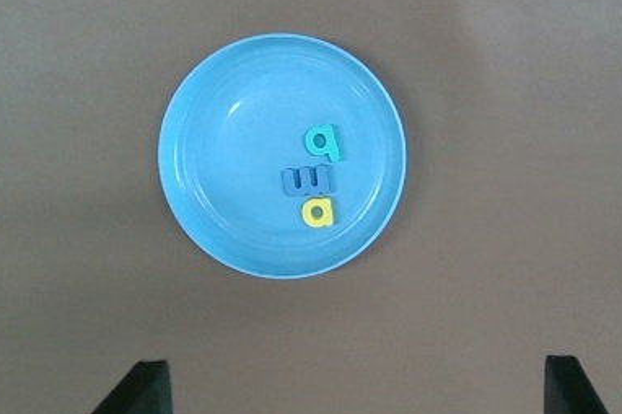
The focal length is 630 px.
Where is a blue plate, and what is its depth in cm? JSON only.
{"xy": [282, 155], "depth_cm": 52.5}
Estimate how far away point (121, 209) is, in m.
0.532
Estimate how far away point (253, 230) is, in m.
0.529
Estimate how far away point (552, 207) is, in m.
0.538
